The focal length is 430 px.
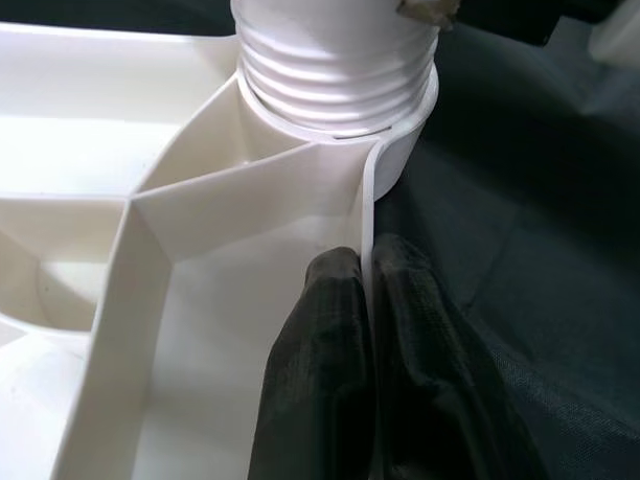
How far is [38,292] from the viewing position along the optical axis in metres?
0.14

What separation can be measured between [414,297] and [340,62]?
2.33 inches

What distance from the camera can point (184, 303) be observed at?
131mm

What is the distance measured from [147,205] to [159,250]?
0.02 m

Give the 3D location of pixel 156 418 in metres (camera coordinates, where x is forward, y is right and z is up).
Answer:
(0.124, -0.047, -0.052)

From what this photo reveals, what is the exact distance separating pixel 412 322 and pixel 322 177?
7.1 centimetres

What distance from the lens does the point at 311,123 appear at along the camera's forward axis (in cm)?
11.5

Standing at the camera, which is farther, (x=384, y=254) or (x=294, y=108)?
(x=294, y=108)

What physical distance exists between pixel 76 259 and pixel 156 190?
0.146ft

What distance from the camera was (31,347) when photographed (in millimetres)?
127

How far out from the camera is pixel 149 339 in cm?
12.2

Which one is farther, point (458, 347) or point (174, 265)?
point (174, 265)

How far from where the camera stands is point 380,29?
91 mm

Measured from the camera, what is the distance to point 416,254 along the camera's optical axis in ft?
0.28

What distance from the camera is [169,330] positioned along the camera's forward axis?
0.13m

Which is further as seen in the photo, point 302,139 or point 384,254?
point 302,139

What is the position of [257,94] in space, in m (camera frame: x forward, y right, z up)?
(0.120, -0.017, 0.041)
